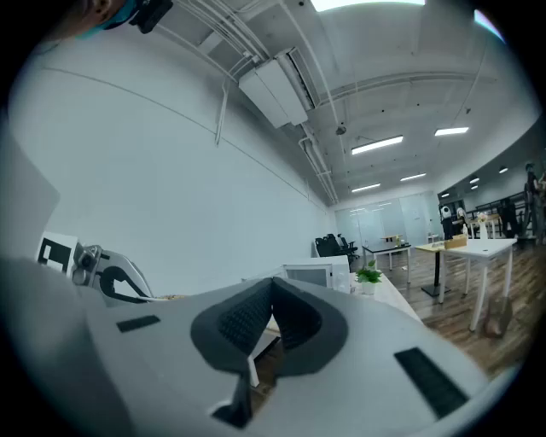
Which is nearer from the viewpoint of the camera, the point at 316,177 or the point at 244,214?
the point at 244,214

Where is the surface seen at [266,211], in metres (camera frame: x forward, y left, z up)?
(1.487, 0.074, 0.067)

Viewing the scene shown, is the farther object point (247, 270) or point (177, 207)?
point (247, 270)

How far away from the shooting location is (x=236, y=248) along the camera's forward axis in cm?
101.2

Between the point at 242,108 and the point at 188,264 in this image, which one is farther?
the point at 242,108

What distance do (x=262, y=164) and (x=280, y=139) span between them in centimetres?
116.5

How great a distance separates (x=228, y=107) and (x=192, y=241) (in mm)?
1476

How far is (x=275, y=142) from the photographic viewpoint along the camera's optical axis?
2078 millimetres

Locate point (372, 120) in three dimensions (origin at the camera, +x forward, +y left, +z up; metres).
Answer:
(2.173, -2.358, 2.285)

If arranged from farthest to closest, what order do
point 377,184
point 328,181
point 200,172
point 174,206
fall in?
1. point 377,184
2. point 328,181
3. point 200,172
4. point 174,206

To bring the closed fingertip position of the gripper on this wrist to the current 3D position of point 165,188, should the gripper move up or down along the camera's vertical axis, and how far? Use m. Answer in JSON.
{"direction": "up", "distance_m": 0.218}

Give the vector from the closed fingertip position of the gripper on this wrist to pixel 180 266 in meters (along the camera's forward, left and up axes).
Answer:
(0.506, 0.517, -0.229)

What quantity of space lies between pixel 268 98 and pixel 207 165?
122.8 centimetres

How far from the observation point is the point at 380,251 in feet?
6.460

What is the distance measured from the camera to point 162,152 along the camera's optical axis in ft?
1.942

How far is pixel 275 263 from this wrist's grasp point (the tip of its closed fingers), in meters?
1.426

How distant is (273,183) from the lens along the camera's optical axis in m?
1.754

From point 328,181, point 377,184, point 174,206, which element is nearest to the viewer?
point 174,206

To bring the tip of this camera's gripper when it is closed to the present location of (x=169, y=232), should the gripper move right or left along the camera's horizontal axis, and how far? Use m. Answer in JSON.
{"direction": "left", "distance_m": 0.565}

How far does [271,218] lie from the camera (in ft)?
5.093

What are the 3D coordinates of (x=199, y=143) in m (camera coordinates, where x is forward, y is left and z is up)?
(0.829, 0.563, 0.559)

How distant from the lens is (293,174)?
8.272 feet

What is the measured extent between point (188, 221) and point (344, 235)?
6427mm

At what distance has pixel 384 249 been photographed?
1959mm

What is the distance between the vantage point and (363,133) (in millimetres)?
2627

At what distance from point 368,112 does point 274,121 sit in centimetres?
230.9

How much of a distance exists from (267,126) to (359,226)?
18.462 feet
